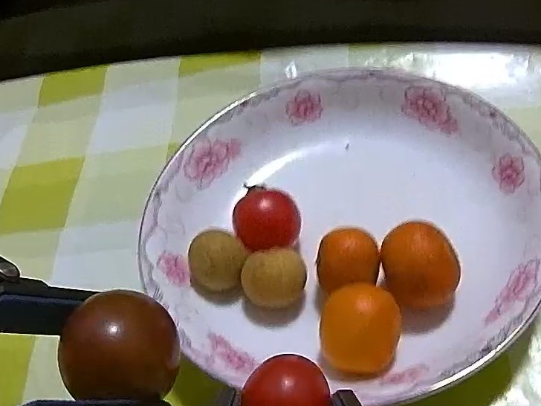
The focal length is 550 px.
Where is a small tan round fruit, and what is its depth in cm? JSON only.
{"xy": [276, 273], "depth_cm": 22.3}
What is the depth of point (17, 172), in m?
0.323
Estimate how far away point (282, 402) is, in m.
0.140
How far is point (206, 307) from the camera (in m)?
0.235
